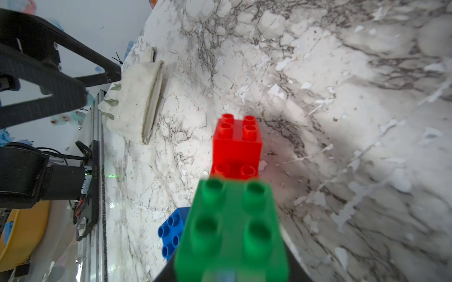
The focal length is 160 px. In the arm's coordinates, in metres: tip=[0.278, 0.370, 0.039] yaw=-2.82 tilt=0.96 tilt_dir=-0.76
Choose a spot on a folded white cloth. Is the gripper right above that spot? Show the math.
Folded white cloth: at (137, 102)
Where the gripper would land: (252, 224)
Gap right in the picture ~ -0.225 m
Gap up in the picture ~ 0.177 m
Picture right, in the arm's axes = (cos(yaw), sin(yaw)) = (cos(-2.82), sin(-2.82)) = (-0.949, -0.316)
Picture up, in the arm's axes = (-sin(yaw), cos(yaw)) = (0.316, -0.949)
Move = gap right * picture right + gap up * picture up = -0.225 * (-0.949, -0.316) + 0.177 * (0.316, -0.949) = (0.269, -0.097) m
Target = tip + move = (0.278, 0.370) + (0.269, -0.097) = (0.547, 0.273) m
Distance to move = sqrt(0.269**2 + (-0.097)**2) = 0.286 m
Lined up (within 0.02 m)? 0.286 >= 0.02, so no
